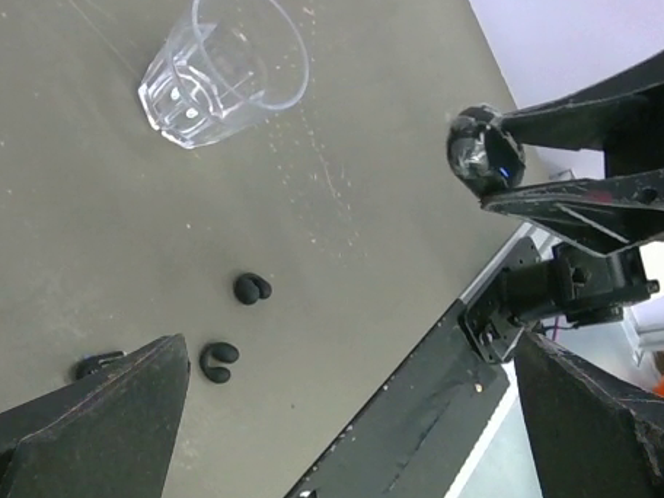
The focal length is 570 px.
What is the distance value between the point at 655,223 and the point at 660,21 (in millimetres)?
548

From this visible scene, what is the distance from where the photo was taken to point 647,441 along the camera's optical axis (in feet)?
0.266

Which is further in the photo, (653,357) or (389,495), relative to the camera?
(653,357)

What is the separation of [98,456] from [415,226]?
483mm

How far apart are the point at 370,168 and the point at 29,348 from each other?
33.2 centimetres

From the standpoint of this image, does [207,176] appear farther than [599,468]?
Yes

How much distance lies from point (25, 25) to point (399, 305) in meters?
0.350

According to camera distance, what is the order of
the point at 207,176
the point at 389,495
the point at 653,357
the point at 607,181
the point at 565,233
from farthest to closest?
the point at 653,357 > the point at 389,495 > the point at 207,176 > the point at 565,233 > the point at 607,181

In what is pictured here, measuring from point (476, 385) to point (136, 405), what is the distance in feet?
1.598

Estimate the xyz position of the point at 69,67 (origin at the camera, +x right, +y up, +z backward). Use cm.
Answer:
(-16.3, 11.2, -36.0)

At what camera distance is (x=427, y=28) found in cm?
67.2

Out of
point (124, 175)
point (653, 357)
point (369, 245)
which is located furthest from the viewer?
point (653, 357)

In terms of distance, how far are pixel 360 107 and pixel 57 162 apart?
0.293 meters

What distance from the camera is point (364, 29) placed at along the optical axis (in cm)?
58.5

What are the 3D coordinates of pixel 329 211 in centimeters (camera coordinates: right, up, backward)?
(-0.2, 3.1, -48.4)

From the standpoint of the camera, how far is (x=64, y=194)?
0.338m

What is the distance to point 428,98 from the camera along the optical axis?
635 millimetres

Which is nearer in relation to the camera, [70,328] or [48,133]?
[70,328]

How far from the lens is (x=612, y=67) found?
0.742m

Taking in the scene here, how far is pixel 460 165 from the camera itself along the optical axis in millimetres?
281

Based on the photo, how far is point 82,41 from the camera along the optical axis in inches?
14.58

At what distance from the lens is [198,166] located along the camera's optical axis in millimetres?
407

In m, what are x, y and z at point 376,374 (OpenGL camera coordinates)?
(0.038, -0.106, -0.475)
